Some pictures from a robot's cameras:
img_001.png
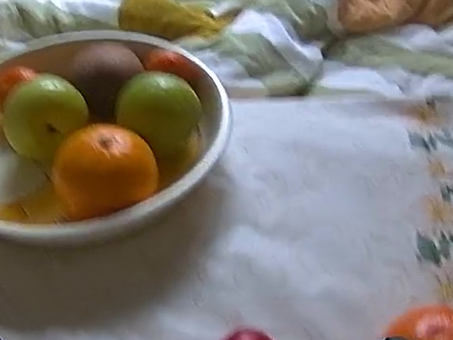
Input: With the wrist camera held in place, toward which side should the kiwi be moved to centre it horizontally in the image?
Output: Right
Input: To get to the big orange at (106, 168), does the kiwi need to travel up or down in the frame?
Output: Down
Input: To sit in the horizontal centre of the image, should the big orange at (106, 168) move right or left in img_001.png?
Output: Right
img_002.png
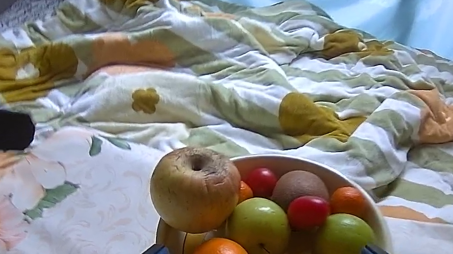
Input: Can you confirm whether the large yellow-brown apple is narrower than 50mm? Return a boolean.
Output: False
